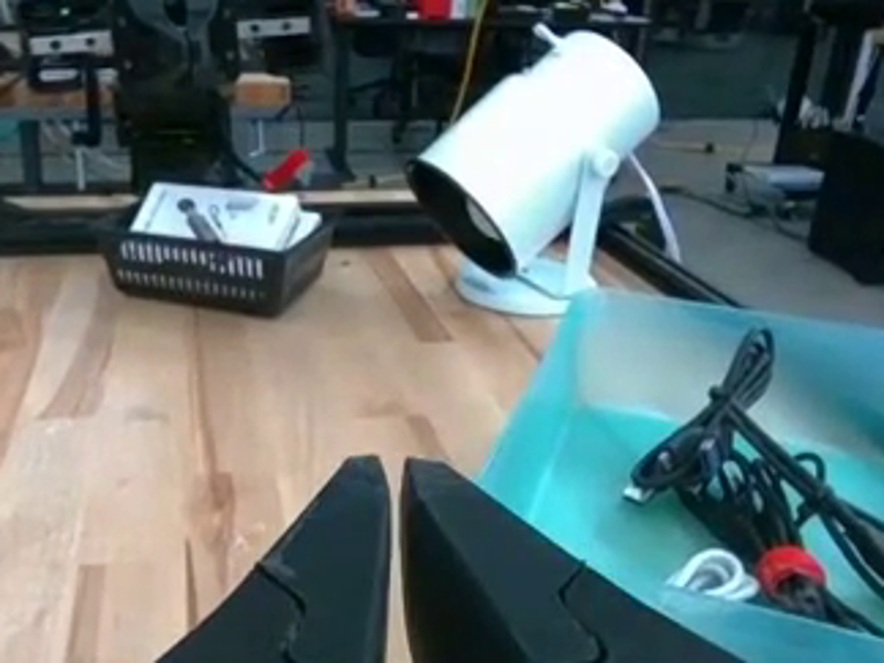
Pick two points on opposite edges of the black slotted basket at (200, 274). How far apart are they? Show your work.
Real size ≈ 15.3 cm
Edge pixels: (107, 260), (322, 266)
Apparent size = √((322 - 107)² + (266 - 260)²) = 215 px
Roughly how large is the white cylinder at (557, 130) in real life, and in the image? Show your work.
Real size ≈ 17.0 cm
Edge pixels: (447, 235), (632, 61)
Apparent size = √((632 - 447)² + (235 - 61)²) = 254 px
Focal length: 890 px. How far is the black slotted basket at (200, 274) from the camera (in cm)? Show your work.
Depth = focal length × real size / apparent size = 890 × 15.3 / 215 = 63.3 cm
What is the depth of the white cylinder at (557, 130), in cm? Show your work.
Depth = focal length × real size / apparent size = 890 × 17.0 / 254 = 59.6 cm
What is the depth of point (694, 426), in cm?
41.6
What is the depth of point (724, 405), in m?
0.418
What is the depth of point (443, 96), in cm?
395.0
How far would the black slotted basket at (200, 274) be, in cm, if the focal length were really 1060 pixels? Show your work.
Depth = focal length × real size / apparent size = 1060 × 15.3 / 215 = 75.4 cm
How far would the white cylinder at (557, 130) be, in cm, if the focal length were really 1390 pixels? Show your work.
Depth = focal length × real size / apparent size = 1390 × 17.0 / 254 = 93.0 cm
